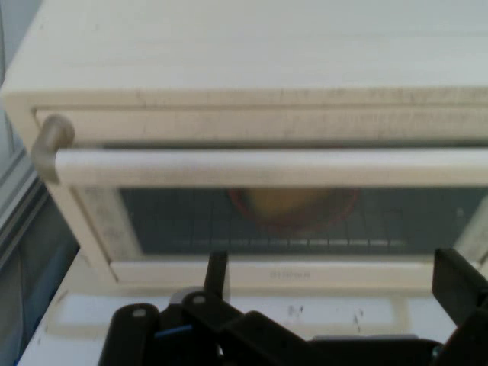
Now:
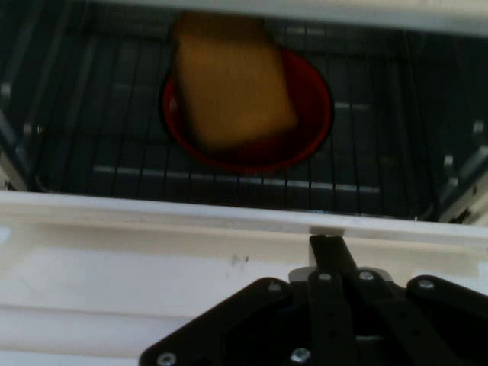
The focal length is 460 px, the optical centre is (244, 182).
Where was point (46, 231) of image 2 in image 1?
[138, 295]
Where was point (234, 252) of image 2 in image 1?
[290, 305]
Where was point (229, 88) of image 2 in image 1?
hidden
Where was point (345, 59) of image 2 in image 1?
hidden
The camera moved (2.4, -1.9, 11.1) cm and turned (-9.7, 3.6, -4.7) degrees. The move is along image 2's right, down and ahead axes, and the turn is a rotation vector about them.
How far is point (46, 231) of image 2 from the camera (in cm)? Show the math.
In image 1: (138, 295)
Lens distortion: small
Corrected for the turn = (138, 295) rotated by (9.7, -3.6, 4.7) degrees = (104, 206)
Parallax in x = 104 − 46 = 58 px
Pixels from centre = 104 − 244 = -140 px
Depth = (focal length × move right − pixels from centre × move ahead) / parallax = (460 × 2.4 − (-140) × 11.1) / 58 = (1104 − (-1554)) / 58 = 2658 / 58 = 45.8 cm
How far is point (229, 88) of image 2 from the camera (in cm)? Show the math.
In image 1: hidden, so can't triangulate
Depth by eye ≈ 40.1 cm
